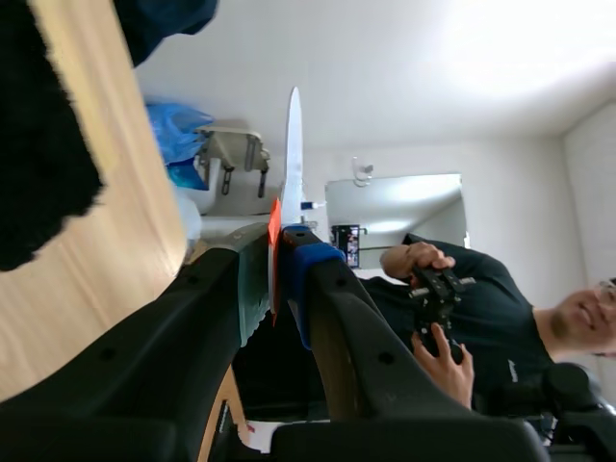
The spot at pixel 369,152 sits 2.6 m from the camera.
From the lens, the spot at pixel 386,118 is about 2.2 m away.
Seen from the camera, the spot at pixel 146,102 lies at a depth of 1.8 m.
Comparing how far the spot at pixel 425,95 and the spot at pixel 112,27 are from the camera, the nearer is the spot at pixel 112,27.
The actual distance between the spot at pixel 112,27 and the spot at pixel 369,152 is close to 2.3 m.
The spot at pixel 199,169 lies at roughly 2.1 m from the camera.
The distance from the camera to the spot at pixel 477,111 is 2.1 m.
